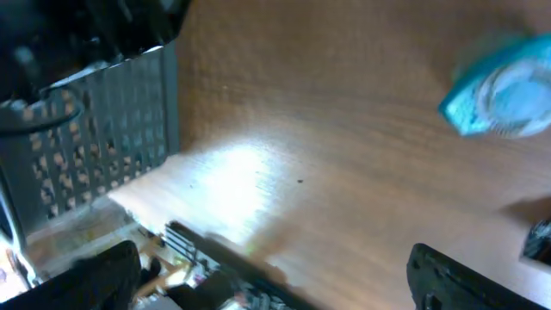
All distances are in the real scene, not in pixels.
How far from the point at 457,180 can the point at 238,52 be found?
329 mm

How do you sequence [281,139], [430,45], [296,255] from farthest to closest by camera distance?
[296,255]
[281,139]
[430,45]

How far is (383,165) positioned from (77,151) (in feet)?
1.43

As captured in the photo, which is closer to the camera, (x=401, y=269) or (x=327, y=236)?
(x=401, y=269)

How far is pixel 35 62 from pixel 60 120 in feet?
0.88

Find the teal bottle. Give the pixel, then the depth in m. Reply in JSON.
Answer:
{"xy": [500, 90], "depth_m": 0.126}

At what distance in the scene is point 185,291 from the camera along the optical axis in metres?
0.46

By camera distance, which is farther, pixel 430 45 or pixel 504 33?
pixel 430 45

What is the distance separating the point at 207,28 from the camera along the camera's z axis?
1.437 ft

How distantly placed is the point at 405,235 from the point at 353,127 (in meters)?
0.15

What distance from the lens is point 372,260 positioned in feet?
1.26

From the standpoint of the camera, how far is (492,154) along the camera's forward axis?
275 mm

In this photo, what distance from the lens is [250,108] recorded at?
433 millimetres

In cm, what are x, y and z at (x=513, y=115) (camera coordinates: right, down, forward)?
(10.9, -1.7, 12.6)

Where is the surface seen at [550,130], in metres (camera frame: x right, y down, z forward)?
(0.246, -0.021, 0.246)

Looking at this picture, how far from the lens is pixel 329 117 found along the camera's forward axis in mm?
363

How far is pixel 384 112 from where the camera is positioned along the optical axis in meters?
0.32

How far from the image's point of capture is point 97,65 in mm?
188
